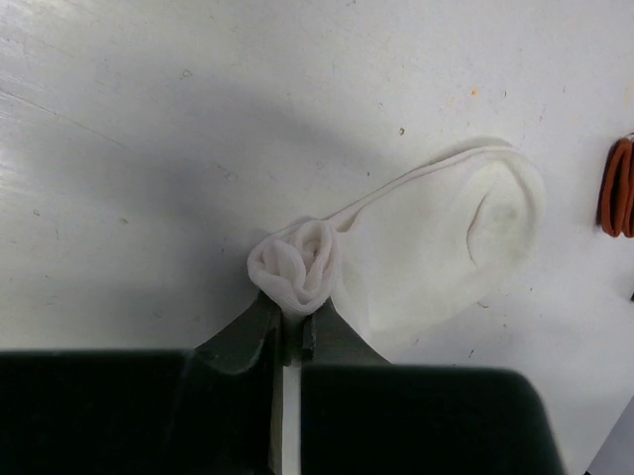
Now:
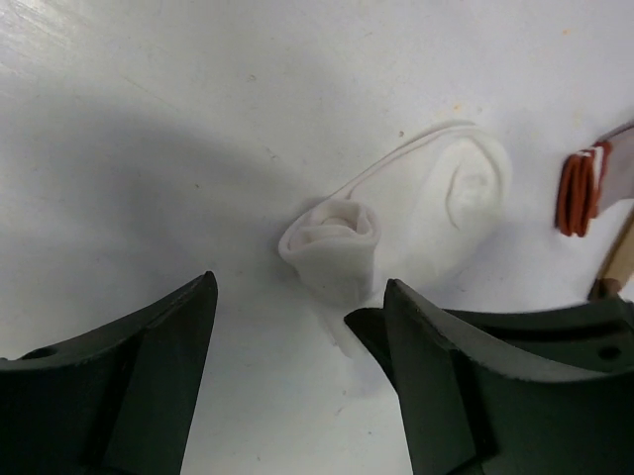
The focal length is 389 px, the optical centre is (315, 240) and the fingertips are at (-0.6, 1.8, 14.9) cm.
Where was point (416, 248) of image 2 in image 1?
[426, 285]
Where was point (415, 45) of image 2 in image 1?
[418, 15]
